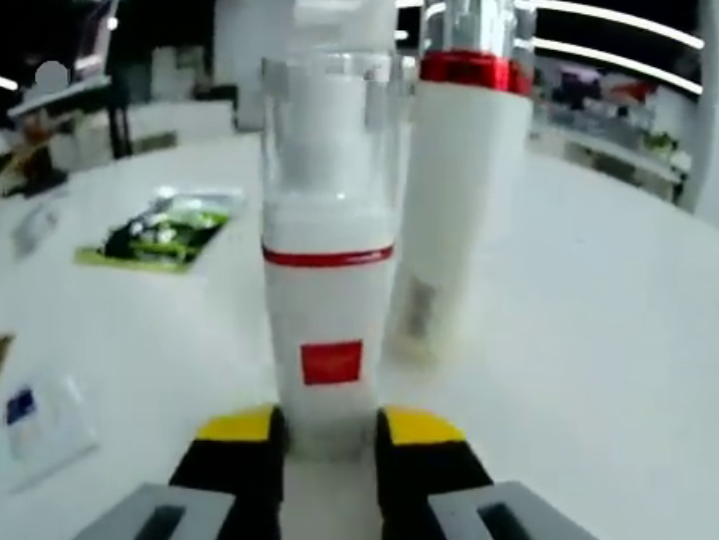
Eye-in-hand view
Prompt: Note to self: check how much farther pixel (245, 100) is from the camera than pixel (301, 28). Give it in mm.
Response: 3724

Prompt: Work out which of pixel (112, 127) and pixel (236, 96) is closer to the camera.
Response: pixel (112, 127)

Prompt: Estimate how far pixel (301, 28) lies from pixel (236, 96) in the physical scene. Give it in mm.
Response: 4590

Prompt: What distance separates pixel (232, 247) from the camera (mm)?
Response: 245

Prompt: Need the closer of pixel (200, 55) and pixel (229, 244) to the camera.
Response: pixel (229, 244)

Prompt: Can you estimate how far pixel (112, 127) is from pixel (232, 247) (mm)?
Response: 944

